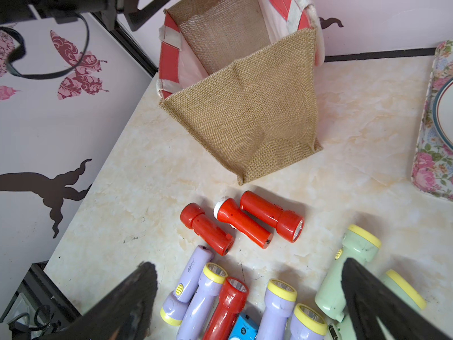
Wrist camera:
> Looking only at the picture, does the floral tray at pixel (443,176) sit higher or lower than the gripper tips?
Higher.
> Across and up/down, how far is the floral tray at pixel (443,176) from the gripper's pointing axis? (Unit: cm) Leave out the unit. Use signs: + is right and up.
[30.4, -6.2]
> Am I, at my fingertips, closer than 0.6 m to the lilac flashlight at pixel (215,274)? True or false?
True.
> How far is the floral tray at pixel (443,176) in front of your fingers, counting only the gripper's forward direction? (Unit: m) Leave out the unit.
0.198
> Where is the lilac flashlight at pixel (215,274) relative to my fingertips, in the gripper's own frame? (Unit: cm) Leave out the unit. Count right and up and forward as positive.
[-6.1, -22.1, 15.3]
